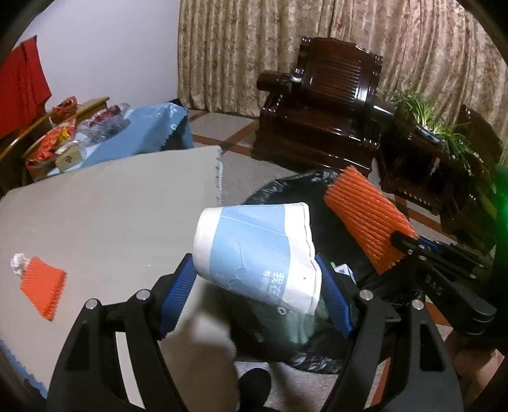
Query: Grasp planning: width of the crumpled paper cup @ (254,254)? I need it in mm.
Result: 70
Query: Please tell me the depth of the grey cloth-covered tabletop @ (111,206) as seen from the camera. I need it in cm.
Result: 33.1
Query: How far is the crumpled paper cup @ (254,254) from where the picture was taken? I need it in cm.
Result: 10.3
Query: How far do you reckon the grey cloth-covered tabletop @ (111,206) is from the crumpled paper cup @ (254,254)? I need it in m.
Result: 0.381
